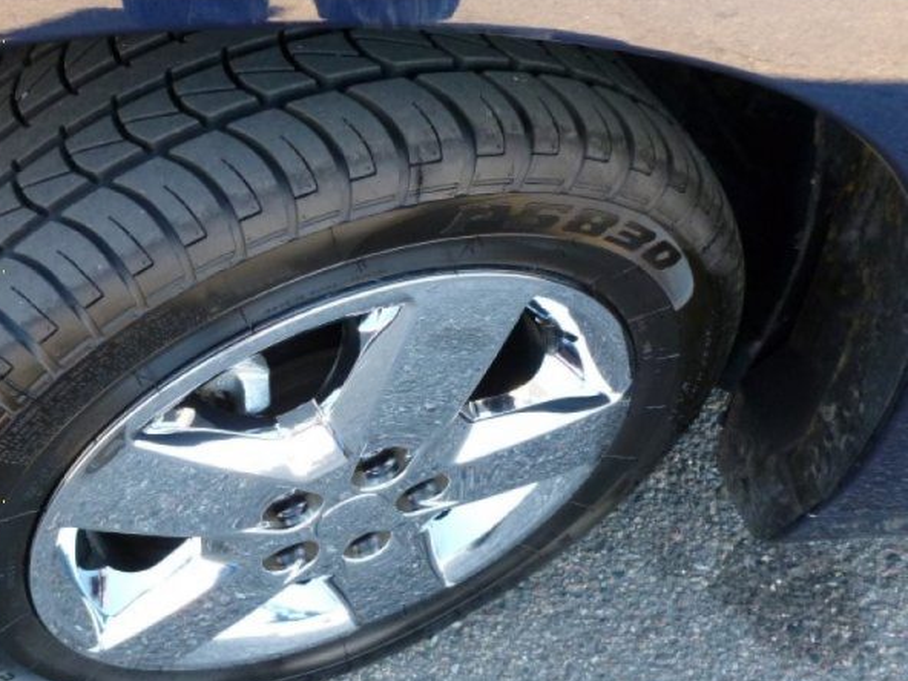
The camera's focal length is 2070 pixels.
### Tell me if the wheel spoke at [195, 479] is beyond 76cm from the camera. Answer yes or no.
yes

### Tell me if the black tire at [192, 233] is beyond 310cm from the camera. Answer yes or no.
no

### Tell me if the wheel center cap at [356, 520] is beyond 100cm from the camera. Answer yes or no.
yes

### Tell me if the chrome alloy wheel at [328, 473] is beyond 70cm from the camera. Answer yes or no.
yes

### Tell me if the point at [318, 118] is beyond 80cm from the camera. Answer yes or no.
yes

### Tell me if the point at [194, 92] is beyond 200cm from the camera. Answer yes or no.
no

